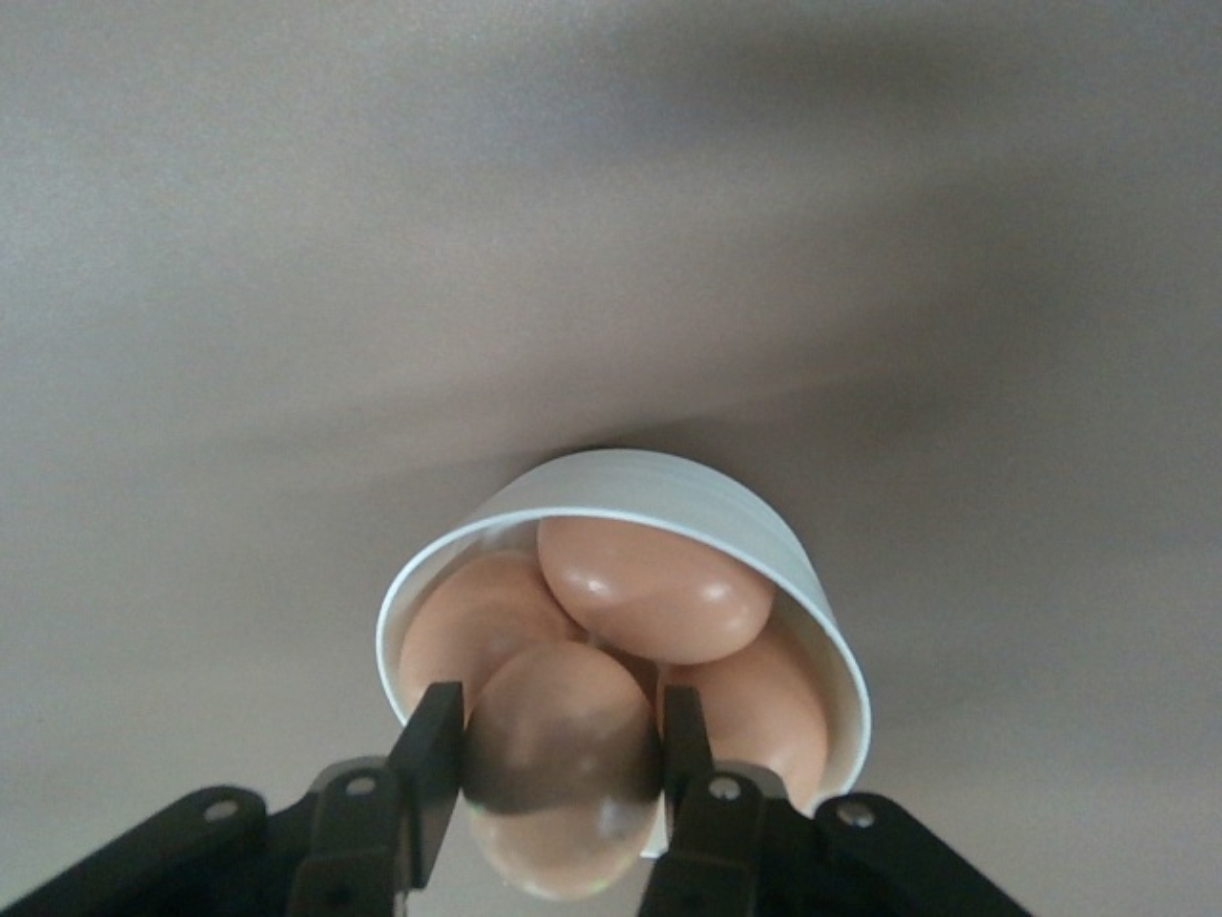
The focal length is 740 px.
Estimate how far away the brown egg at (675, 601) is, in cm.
16.7
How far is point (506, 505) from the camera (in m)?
0.17
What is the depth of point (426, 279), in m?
0.18
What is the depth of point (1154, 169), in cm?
14.0
